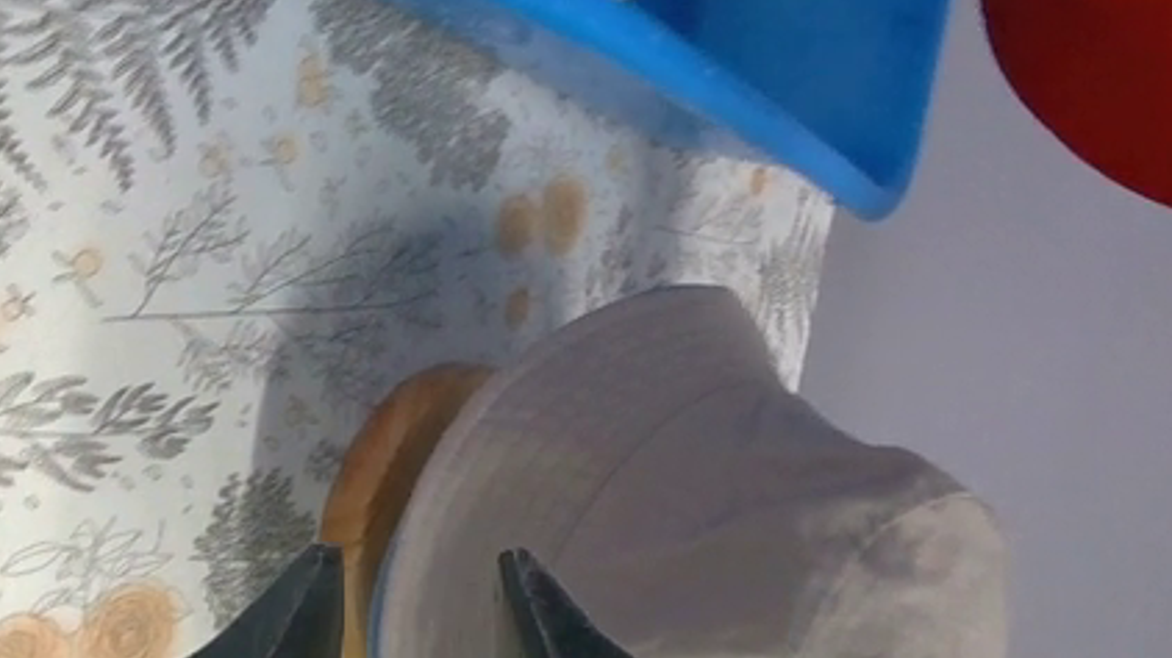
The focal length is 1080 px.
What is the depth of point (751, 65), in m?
0.562
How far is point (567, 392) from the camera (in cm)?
36.3
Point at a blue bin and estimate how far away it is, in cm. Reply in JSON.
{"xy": [712, 20], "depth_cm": 57.3}
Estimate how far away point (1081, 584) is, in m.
0.762
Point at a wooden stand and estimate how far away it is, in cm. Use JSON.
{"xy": [379, 492], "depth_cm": 42.0}
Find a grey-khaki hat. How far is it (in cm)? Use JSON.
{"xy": [712, 548], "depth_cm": 32.5}
